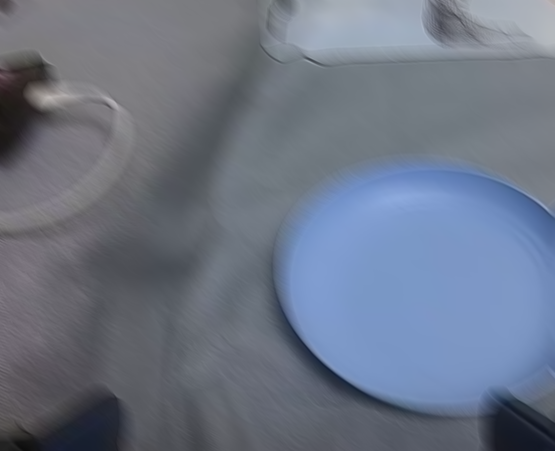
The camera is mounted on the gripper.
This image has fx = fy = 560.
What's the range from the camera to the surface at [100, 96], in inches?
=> approx. 9.6 in
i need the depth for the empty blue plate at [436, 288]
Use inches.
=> approx. 13.5 in
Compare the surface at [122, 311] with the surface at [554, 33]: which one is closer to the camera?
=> the surface at [122, 311]
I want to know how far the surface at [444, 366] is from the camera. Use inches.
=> approx. 11.9 in
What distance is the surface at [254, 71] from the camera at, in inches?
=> approx. 19.9 in
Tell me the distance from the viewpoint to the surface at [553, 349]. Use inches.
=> approx. 11.6 in
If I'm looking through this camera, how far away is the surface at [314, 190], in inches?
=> approx. 16.8 in
